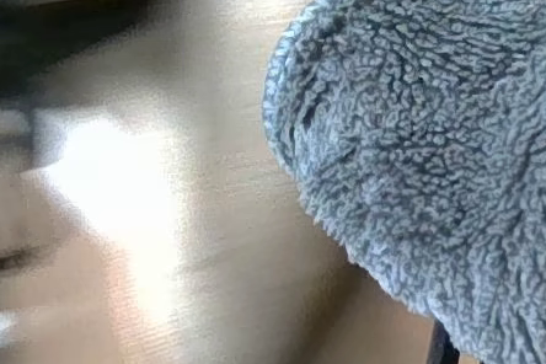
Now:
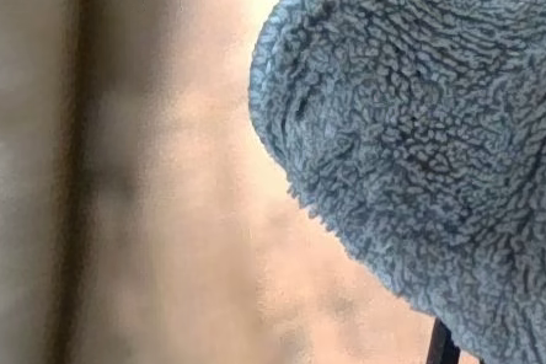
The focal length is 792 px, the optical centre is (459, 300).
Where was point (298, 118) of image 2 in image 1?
moved
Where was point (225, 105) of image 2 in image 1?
out of view
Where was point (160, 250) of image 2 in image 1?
hidden
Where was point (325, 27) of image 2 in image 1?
moved
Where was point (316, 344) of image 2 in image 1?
out of view
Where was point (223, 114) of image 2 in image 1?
out of view
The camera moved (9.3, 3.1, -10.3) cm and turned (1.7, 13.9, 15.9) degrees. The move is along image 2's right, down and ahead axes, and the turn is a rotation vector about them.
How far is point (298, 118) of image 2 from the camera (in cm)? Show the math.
In image 1: it moved, so can't triangulate
Estimated depth ≈ 11.3 cm
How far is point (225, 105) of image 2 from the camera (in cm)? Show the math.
In image 1: out of view, so can't triangulate
Estimated depth ≈ 41.0 cm
